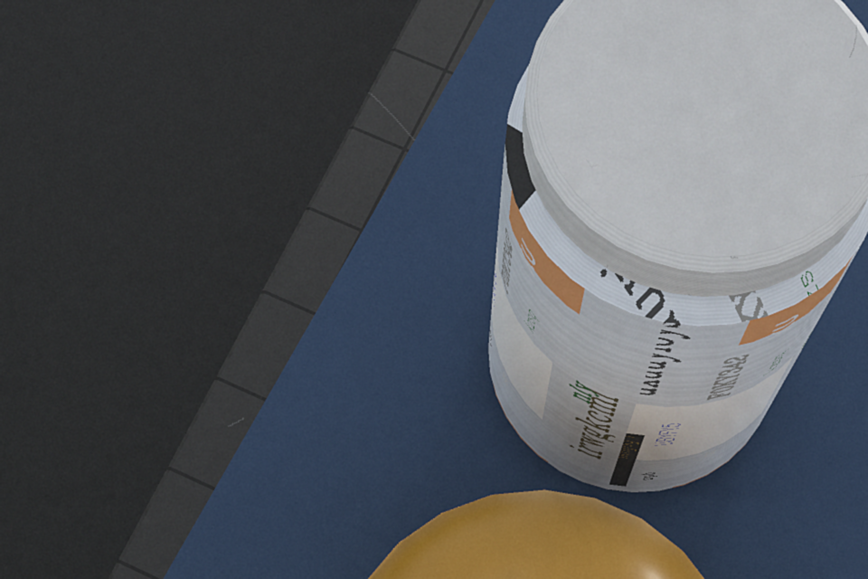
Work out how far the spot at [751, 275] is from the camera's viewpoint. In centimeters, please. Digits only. 30.1
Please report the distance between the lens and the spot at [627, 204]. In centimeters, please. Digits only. 30.0
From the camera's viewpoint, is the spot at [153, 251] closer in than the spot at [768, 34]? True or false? false
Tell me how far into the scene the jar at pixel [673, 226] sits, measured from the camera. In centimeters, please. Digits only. 29.9
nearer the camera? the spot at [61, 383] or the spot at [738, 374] spot at [738, 374]
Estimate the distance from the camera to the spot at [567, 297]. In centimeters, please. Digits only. 32.5
